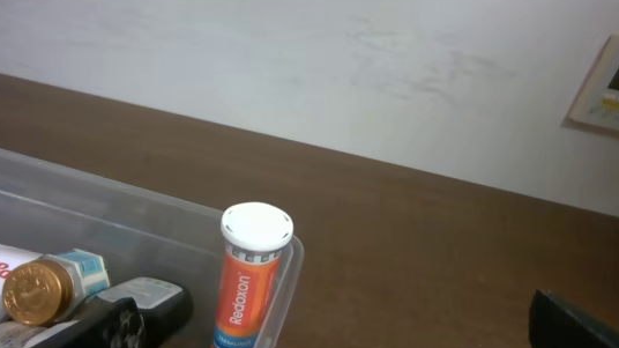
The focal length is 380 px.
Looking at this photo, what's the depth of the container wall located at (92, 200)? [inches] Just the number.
10.6

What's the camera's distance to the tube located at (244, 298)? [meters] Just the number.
0.186

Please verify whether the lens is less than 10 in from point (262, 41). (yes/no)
No

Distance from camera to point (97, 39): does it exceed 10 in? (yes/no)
Yes

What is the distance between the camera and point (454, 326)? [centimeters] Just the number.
33.4

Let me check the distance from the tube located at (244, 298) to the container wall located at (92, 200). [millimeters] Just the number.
152

